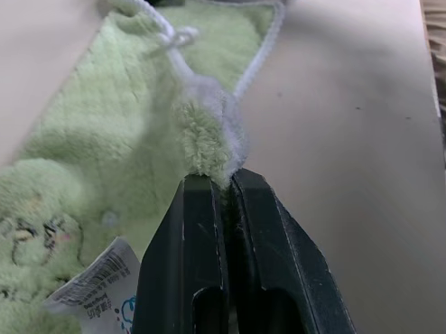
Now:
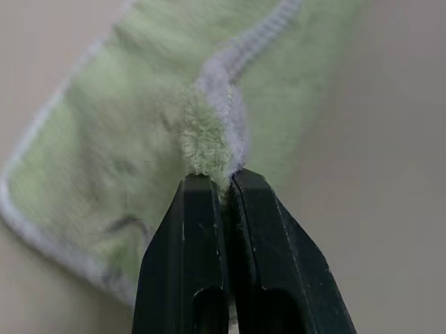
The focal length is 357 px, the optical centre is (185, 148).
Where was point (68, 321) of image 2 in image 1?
out of view
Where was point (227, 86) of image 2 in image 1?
moved
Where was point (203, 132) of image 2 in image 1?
moved
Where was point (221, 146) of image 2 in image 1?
moved
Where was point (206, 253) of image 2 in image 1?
on the gripper
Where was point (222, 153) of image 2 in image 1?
moved
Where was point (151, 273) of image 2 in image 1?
on the gripper
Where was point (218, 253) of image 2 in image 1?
on the gripper
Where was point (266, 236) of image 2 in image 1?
on the gripper
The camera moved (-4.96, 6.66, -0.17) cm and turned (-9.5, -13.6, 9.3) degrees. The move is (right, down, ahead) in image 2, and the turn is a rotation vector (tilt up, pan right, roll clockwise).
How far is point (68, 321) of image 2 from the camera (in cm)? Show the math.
In image 1: out of view, so can't triangulate
Estimated depth ≈ 14.0 cm
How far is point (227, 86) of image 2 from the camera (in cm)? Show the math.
In image 1: it moved, so can't triangulate
Estimated depth ≈ 11.0 cm
